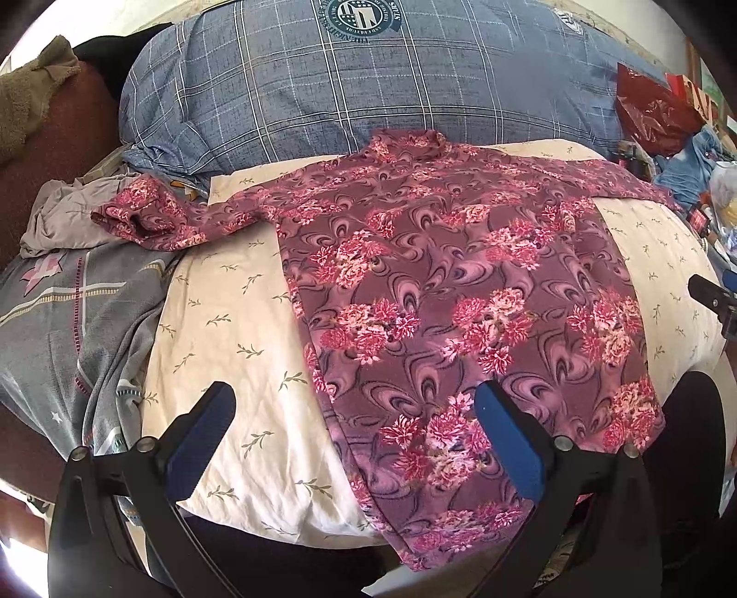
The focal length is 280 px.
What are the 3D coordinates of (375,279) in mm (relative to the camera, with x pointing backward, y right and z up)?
(-221, 13, 19)

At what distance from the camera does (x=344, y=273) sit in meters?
0.23

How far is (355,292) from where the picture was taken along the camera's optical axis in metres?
0.22

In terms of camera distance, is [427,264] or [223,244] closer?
[427,264]

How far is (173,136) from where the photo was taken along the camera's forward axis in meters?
0.36

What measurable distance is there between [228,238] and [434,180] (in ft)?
0.87

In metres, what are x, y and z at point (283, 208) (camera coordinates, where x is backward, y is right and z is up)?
(-0.306, -0.087, 0.110)

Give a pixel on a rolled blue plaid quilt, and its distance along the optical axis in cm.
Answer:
(359,87), 37.6 cm

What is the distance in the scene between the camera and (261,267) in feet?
0.90

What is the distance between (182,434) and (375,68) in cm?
53.7

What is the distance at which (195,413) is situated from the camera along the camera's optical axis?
0.251ft

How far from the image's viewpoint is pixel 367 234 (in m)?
0.26

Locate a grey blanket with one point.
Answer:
(68, 323)

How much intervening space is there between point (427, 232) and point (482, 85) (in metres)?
0.40

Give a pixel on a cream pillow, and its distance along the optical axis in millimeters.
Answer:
(231, 331), 227 millimeters

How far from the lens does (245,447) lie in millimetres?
162

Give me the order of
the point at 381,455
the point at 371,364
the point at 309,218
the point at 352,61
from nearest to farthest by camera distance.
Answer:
the point at 381,455, the point at 371,364, the point at 309,218, the point at 352,61

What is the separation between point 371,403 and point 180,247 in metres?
0.28

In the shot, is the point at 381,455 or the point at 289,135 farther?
the point at 289,135

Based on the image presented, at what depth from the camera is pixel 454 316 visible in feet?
0.62
